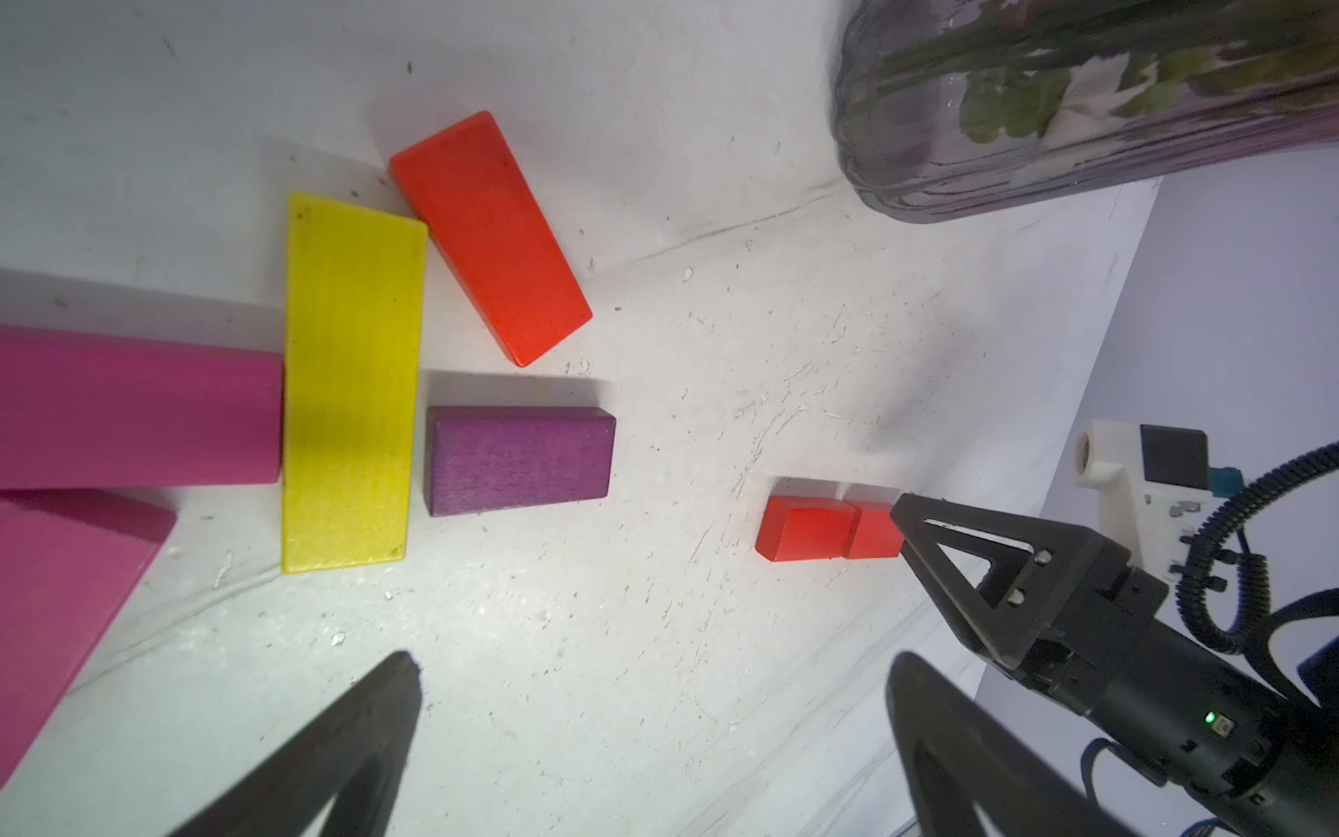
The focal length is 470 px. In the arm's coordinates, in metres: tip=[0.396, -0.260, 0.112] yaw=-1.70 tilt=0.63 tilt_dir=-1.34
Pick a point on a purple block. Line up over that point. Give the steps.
Purple block: at (509, 457)
Going straight down, the gripper lands at: (518, 507)
Offset right in the image ≈ -0.005 m
Offset up in the image ≈ 0.023 m
Image right, in the arm's axes = (cos(yaw), sin(yaw)) = (cos(-1.70), sin(-1.70)) = (-0.129, -0.992)
Image up, in the arm's axes = (-sin(yaw), cos(yaw)) = (0.992, -0.129)
Move = offset right × image right + offset up × image up = -0.005 × (-0.129, -0.992) + 0.023 × (0.992, -0.129) = (0.023, 0.002) m
Goal = tip + move = (0.396, -0.260) + (0.023, 0.002) = (0.419, -0.258) m
Distance to move = √(0.023² + 0.002²) = 0.023 m
Already lined up (within 0.02 m)? 0.023 ≥ 0.02, so no
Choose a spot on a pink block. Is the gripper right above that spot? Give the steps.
Pink block: at (118, 413)
Going straight down, the gripper lands at: (518, 507)
Offset right in the image ≈ -0.084 m
Offset up in the image ≈ 0.049 m
Image right, in the arm's axes = (cos(yaw), sin(yaw)) = (cos(-1.70), sin(-1.70)) = (-0.129, -0.992)
Image up, in the arm's axes = (-sin(yaw), cos(yaw)) = (0.992, -0.129)
Move = offset right × image right + offset up × image up = -0.084 × (-0.129, -0.992) + 0.049 × (0.992, -0.129) = (0.059, 0.077) m
Goal = tip + move = (0.396, -0.260) + (0.059, 0.077) = (0.455, -0.183) m
Distance to move = √(0.059² + 0.077²) = 0.097 m
Lined up (within 0.02 m)? 0.097 ≥ 0.02, so no
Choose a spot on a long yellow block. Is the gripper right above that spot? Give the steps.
Long yellow block: at (356, 251)
Going straight down, the gripper lands at: (518, 507)
Offset right in the image ≈ -0.038 m
Offset up in the image ≈ 0.080 m
Image right, in the arm's axes = (cos(yaw), sin(yaw)) = (cos(-1.70), sin(-1.70)) = (-0.129, -0.992)
Image up, in the arm's axes = (-sin(yaw), cos(yaw)) = (0.992, -0.129)
Move = offset right × image right + offset up × image up = -0.038 × (-0.129, -0.992) + 0.080 × (0.992, -0.129) = (0.084, 0.027) m
Goal = tip + move = (0.396, -0.260) + (0.084, 0.027) = (0.480, -0.233) m
Distance to move = √(0.084² + 0.027²) = 0.088 m
Lined up (within 0.02 m)? 0.088 ≥ 0.02, so no
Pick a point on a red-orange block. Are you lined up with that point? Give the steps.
Red-orange block: at (457, 176)
Going straight down, the gripper lands at: (518, 507)
Offset right in the image ≈ -0.013 m
Offset up in the image ≈ 0.098 m
Image right, in the arm's axes = (cos(yaw), sin(yaw)) = (cos(-1.70), sin(-1.70)) = (-0.129, -0.992)
Image up, in the arm's axes = (-sin(yaw), cos(yaw)) = (0.992, -0.129)
Move = offset right × image right + offset up × image up = -0.013 × (-0.129, -0.992) + 0.098 × (0.992, -0.129) = (0.099, 0.000) m
Goal = tip + move = (0.396, -0.260) + (0.099, 0.000) = (0.495, -0.260) m
Distance to move = √(0.099² + 0.000²) = 0.099 m
Lined up (within 0.02 m)? 0.099 ≥ 0.02, so no
